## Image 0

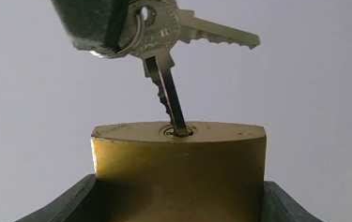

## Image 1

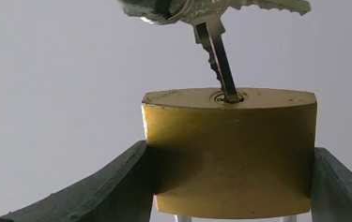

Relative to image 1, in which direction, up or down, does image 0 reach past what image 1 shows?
up
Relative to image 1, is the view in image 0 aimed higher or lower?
higher
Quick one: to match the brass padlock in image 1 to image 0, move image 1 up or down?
down
